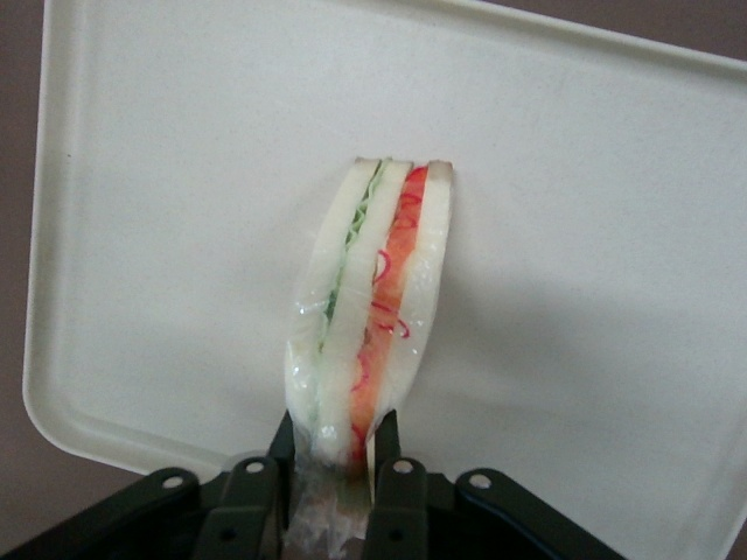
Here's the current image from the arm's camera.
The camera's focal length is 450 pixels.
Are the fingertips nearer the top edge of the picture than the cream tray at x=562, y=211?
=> no
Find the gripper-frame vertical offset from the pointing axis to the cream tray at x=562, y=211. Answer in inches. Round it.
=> up 3
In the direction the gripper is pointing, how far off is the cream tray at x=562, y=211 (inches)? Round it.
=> 2
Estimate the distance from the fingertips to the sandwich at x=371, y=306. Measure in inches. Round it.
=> 2
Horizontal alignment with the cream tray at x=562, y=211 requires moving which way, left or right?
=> right
